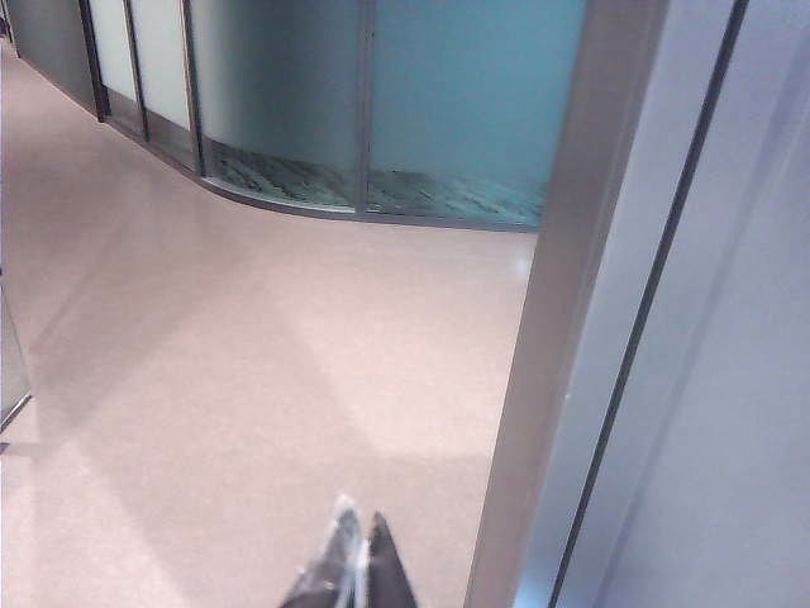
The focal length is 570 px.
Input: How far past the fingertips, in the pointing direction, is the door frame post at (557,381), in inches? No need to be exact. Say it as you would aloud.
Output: seven inches
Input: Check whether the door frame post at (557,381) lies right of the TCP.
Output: yes
